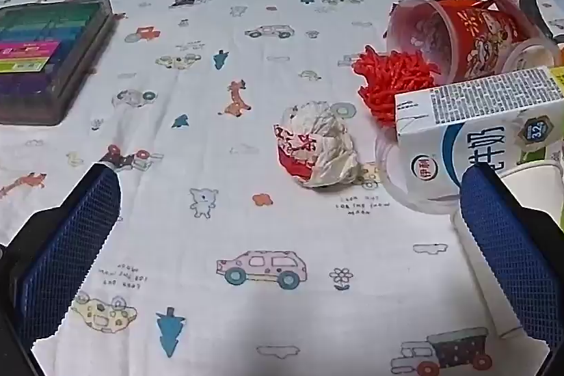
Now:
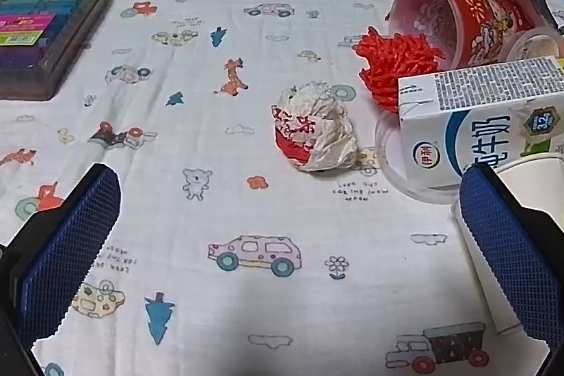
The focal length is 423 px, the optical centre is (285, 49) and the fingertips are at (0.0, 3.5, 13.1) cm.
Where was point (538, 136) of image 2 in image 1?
[533, 144]
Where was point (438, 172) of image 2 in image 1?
[437, 184]
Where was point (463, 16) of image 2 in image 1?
[457, 31]
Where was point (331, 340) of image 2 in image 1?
[338, 349]
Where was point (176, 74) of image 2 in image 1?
[180, 97]
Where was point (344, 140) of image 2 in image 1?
[345, 156]
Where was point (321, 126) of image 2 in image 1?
[322, 143]
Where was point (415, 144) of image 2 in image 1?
[414, 158]
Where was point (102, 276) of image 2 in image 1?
[114, 293]
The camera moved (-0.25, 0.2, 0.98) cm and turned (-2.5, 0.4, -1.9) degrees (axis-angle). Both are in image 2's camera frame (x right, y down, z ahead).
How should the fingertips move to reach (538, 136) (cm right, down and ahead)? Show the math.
Same point in image 1: (533, 144)
Lens distortion: too large to triangulate
Depth by eye ≈ 21.4 cm
Right of the camera ≈ 15.0 cm
Down from the camera ≈ 5.1 cm
Offset = (right, down, depth) - fingertips = (15.0, 5.1, 21.4) - (0.0, 3.5, 13.1) = (15.0, 1.6, 8.3) cm
Between the fingers? no
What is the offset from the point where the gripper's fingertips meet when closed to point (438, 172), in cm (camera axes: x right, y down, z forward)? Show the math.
Same point in image 1: (437, 184)
Lens distortion: significant, but it mostly cancels in the depth
Without the rotation = (437, 184) rotated by (2.5, -0.4, 1.9) degrees = (428, 168)
Shift in x = 428 - 438 = -10 px
Pixels from centre = 428 - 285 = 143 px
Depth = (focal length · move right - pixels from centre · move ahead) / shift = (423 · (-0.25) - 143 · 0.98) / (-10) = (-105.75 - 140.14) / (-10) = -245.89 / (-10) = 24.6 cm
Right of the camera ≈ 9.7 cm
Down from the camera ≈ 7.8 cm
Offset = (right, down, depth) - fingertips = (9.7, 7.8, 24.6) - (0.0, 3.5, 13.1) = (9.7, 4.3, 11.5) cm
Between the fingers? no
